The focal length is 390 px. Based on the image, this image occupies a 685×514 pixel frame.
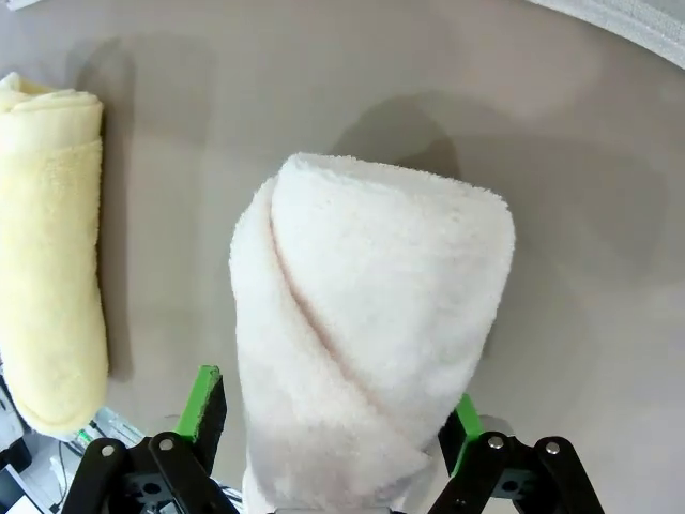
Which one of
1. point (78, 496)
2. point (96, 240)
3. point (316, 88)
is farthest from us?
point (96, 240)

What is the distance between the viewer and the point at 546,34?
103 millimetres

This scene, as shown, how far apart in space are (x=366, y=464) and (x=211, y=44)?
0.17m

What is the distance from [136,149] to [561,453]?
21.8 cm

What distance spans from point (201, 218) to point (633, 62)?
192 millimetres

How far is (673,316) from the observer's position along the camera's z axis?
0.11 metres

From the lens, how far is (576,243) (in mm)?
122

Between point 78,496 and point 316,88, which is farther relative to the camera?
point 316,88

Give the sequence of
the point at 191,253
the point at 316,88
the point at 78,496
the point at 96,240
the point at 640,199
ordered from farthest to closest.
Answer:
the point at 96,240 → the point at 191,253 → the point at 316,88 → the point at 640,199 → the point at 78,496

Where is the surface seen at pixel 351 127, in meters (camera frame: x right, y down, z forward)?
(0.003, -0.050, 0.138)

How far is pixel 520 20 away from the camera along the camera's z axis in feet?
0.34

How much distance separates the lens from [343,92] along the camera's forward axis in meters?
0.13

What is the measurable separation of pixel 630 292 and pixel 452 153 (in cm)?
8.7

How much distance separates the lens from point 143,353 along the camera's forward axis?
0.756 ft

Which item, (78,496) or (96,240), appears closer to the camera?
(78,496)

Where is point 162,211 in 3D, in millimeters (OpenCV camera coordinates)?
(-93, -27, 183)

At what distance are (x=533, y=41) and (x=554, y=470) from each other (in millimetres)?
129

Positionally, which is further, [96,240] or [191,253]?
[96,240]

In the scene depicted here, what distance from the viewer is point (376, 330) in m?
0.08

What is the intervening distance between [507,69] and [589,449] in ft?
0.56

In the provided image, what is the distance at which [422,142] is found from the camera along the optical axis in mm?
131

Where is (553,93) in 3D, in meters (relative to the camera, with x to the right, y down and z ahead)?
(0.071, -0.057, 0.109)

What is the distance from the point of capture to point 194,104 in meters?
0.16
